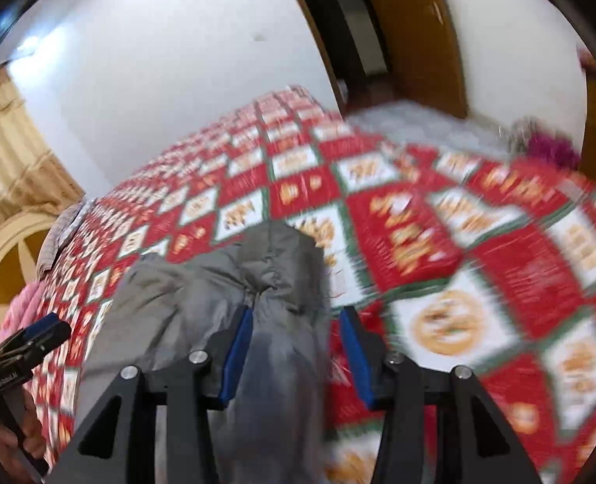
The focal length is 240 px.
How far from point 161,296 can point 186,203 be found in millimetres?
326

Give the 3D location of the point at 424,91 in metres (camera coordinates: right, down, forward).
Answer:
(1.193, -1.429, 1.717)

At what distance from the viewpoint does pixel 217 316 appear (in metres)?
0.171

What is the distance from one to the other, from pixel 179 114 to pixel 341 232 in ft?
6.709

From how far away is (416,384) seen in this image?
2.36 inches

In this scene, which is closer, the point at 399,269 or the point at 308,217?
the point at 399,269

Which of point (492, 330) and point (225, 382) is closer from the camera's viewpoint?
point (225, 382)

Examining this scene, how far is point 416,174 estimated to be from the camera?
0.295 meters

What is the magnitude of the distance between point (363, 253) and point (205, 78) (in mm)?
2039

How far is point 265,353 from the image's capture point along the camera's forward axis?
0.442 ft

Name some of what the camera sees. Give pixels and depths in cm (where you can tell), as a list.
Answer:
- headboard (13, 239)
- beige curtain (21, 157)
- cover (495, 259): 14.8 cm
- pink cloth (25, 302)
- garment (221, 274): 20.5 cm

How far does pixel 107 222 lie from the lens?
2.278ft

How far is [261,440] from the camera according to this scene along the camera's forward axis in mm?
97

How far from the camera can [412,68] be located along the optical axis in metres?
1.652

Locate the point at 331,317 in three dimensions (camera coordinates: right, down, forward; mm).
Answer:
(27, 59, 182)

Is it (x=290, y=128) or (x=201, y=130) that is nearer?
(x=290, y=128)

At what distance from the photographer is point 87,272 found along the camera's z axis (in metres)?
0.482

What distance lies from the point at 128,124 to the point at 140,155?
328 mm
